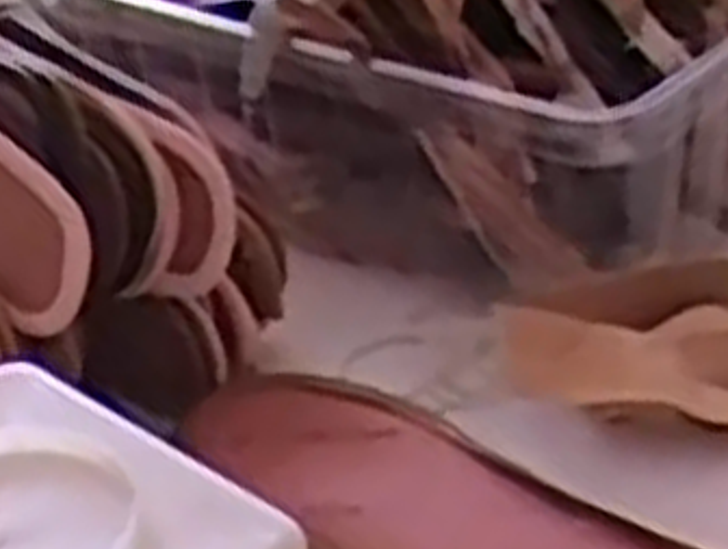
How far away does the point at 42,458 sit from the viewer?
0.39m

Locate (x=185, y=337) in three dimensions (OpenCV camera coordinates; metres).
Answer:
(-0.060, 0.021, 0.580)

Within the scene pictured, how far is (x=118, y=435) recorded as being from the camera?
0.40 metres

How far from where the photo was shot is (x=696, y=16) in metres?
0.67

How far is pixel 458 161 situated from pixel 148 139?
13.4cm

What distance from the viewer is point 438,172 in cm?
63.5

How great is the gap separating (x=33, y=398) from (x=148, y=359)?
185 mm

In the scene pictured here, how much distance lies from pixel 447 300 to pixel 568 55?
10.8 cm

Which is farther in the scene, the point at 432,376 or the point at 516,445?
the point at 432,376

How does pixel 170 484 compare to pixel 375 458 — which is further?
pixel 375 458

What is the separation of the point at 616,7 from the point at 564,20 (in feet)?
0.10

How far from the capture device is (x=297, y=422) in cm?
56.9

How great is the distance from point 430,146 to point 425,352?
0.08 metres

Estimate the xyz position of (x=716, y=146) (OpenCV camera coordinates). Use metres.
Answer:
(0.132, -0.048, 0.641)

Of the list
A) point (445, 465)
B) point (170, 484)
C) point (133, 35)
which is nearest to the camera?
point (170, 484)

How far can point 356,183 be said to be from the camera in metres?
0.68

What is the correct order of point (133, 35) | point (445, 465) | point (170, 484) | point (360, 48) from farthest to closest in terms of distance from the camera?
point (133, 35) > point (360, 48) > point (445, 465) > point (170, 484)

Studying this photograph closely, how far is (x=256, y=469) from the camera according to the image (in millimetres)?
556

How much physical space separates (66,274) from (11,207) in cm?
2.9

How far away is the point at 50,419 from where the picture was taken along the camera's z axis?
404 millimetres

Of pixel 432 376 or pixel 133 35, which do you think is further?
pixel 133 35

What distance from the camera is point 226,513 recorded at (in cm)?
37.6

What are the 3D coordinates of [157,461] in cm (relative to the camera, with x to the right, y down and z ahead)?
(-4.7, 4.2, 39.2)
